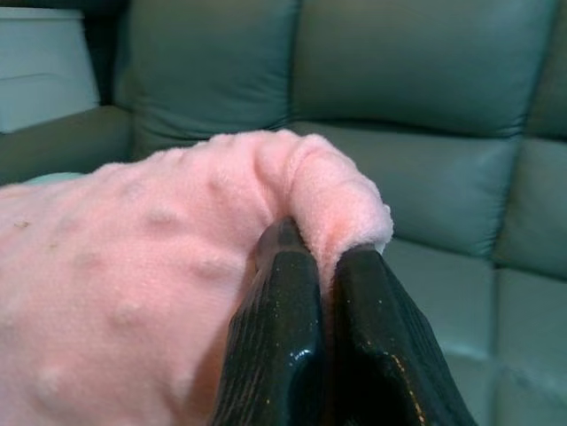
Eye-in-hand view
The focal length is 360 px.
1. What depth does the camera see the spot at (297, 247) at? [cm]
8.0 cm
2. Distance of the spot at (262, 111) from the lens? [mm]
946 mm
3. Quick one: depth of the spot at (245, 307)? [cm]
6.8 cm
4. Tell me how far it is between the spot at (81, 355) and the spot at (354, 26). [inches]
33.9 in
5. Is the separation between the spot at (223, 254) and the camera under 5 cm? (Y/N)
N
